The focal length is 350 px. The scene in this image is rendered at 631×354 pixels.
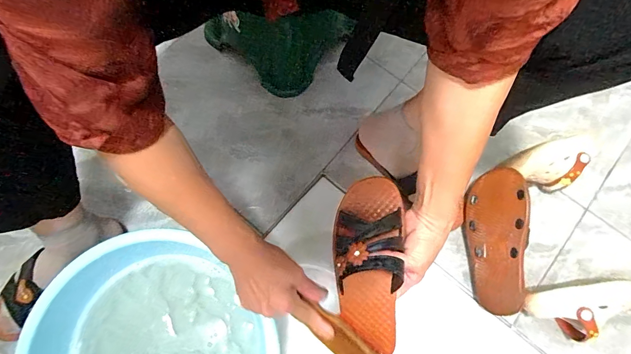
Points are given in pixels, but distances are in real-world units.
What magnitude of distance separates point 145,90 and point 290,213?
0.376m

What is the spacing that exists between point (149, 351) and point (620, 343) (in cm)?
73.9

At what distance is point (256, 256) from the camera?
0.375 metres

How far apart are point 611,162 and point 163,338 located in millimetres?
840

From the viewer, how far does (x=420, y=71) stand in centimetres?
71.2

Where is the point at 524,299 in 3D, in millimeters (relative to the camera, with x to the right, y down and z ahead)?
(320, 189, 548)

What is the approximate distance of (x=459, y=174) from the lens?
1.281 ft

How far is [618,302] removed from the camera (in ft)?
1.726

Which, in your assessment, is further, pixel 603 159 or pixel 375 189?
pixel 603 159

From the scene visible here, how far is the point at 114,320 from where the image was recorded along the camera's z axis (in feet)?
1.612

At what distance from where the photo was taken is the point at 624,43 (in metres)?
0.306

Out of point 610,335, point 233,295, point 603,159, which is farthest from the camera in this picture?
point 603,159

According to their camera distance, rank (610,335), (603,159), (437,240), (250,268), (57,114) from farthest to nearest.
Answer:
(603,159) > (610,335) > (437,240) > (250,268) > (57,114)

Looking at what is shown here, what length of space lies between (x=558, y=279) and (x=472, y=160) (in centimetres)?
38.2

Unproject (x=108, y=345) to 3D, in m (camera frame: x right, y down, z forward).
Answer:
(-0.302, 0.246, 0.478)

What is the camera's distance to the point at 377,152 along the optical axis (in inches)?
23.93

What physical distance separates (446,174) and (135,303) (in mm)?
473

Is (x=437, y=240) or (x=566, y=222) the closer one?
(x=437, y=240)

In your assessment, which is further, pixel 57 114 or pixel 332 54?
pixel 332 54

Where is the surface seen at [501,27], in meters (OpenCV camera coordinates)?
(0.144, -0.116, 0.284)

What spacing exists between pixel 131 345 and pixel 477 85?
21.83 inches

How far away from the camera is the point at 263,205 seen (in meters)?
0.614

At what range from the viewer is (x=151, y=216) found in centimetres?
59.1
